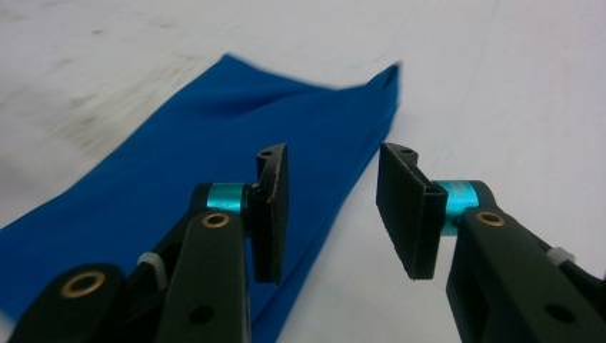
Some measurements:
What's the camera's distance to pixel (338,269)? 16 centimeters.
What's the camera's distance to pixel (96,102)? 26 centimeters.
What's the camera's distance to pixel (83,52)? 31 centimeters.
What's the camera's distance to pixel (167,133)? 23 centimeters.
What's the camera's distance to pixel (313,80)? 25 centimeters.
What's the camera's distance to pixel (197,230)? 7 centimeters.
